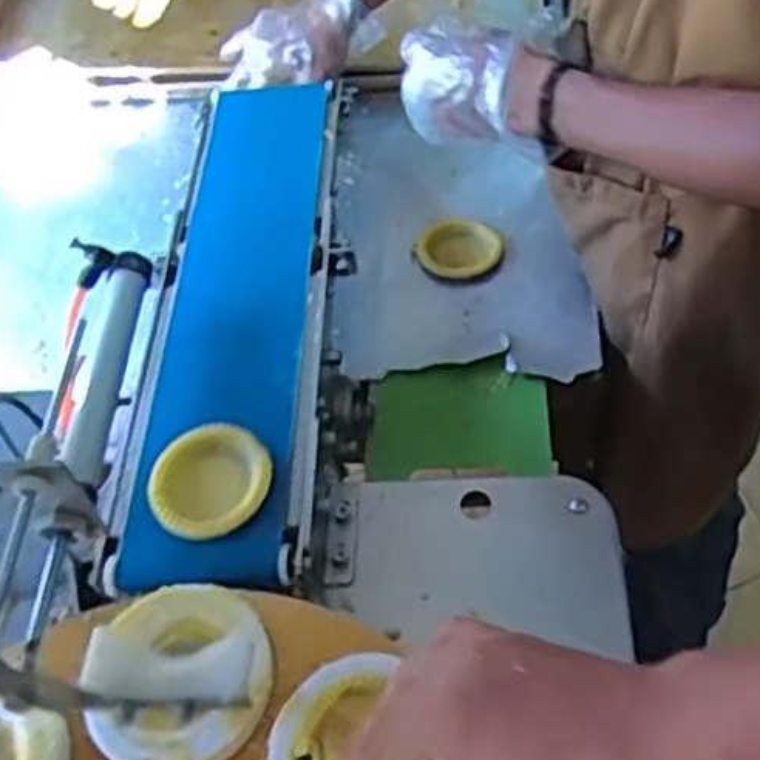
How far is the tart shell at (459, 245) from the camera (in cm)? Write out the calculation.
Edges: (414, 250), (505, 249)
Actual size ≈ 8.1 cm
Size in the image = √((505 - 414)² + (250 - 249)²) = 91 px
Focal length ≈ 990 px
Depth = focal length × actual size / size in the image = 990 × 8.1 / 91 = 88.1 cm
